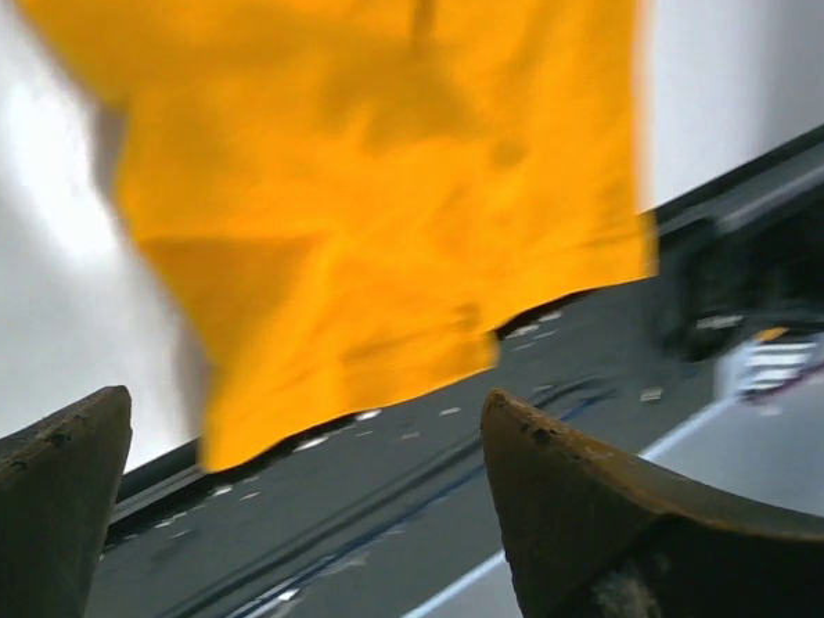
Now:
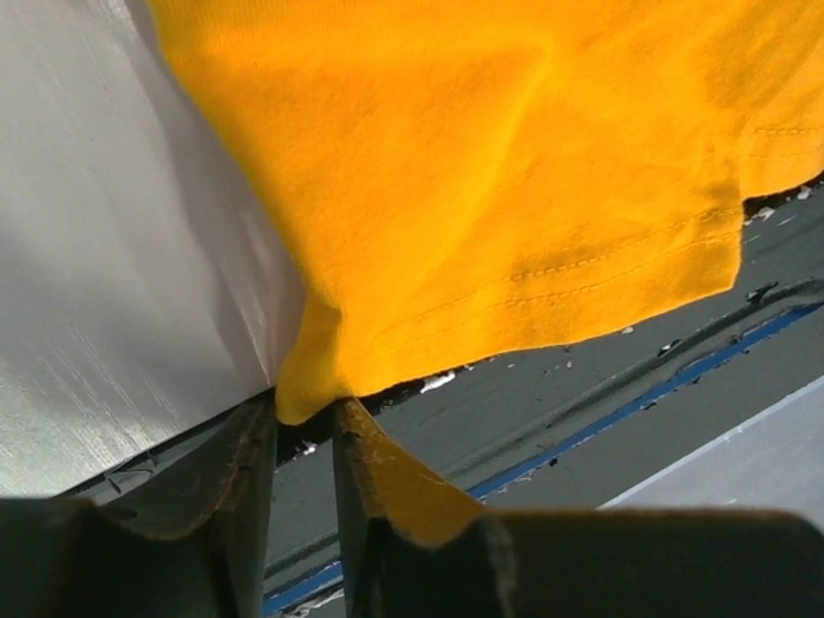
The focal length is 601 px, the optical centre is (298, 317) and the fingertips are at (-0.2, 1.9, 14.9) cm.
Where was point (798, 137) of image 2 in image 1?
[510, 278]
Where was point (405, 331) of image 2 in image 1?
[277, 397]
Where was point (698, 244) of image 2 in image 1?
[459, 341]
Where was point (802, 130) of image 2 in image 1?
[511, 274]
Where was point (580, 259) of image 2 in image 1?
[384, 349]
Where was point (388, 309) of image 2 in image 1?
[262, 382]
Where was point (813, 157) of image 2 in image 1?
[528, 290]
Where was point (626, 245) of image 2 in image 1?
[412, 341]
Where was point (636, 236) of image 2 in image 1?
[417, 335]
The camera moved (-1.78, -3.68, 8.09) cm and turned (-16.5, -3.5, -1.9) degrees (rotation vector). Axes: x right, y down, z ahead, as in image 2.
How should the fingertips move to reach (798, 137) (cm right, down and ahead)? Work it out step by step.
In image 1: (510, 278)
Lens distortion: small
Without the rotation = (510, 278) rotated by (16.5, 3.5, 1.9) degrees = (572, 101)
Disparity in x = 572 - 798 = -226 px
Pixels from centre = 572 - 298 = 274 px
Depth = (focal length * move right - pixels from centre * move ahead) / disparity = (601 * (-1.78) - 274 * 8.09) / (-226) = (-1069.78 - 2216.66) / (-226) = -3286.44 / (-226) = 14.5 cm
Right of the camera ~ 12.4 cm
Down from the camera ~ -4.4 cm
From the fingertips = (right, down, depth) - fingertips = (12.4, -4.4, 14.5) - (-0.2, 1.9, 14.9) = (12.6, -6.3, -0.4) cm
Would the fingertips close on that exact spot? no
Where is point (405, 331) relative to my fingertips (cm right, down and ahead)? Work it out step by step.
In image 1: (277, 397)
Lens distortion: small
Without the rotation = (277, 397) rotated by (16.5, 3.5, 1.9) degrees = (314, 223)
Disparity in y = 223 - 331 = -108 px
Pixels from centre = 223 - 317 = -94 px
Depth = (focal length * move down - pixels from centre * move ahead) / disparity = (601 * (-3.68) - (-94) * 8.09) / (-108) = (-2211.68 - (-760.46)) / (-108) = -1451.22 / (-108) = 13.4 cm
Right of the camera = (x - centre x) * depth / focal length = (405 - 298) * 13.4 / 601 = 2.4 cm
Down from the camera = (y - centre y) * depth / focal length = (331 - 317) * 13.4 / 601 = 0.3 cm
From the fingertips = (right, down, depth) - fingertips = (2.4, 0.3, 13.4) - (-0.2, 1.9, 14.9) = (2.6, -1.6, -1.5) cm
Would the fingertips close on that exact spot? no
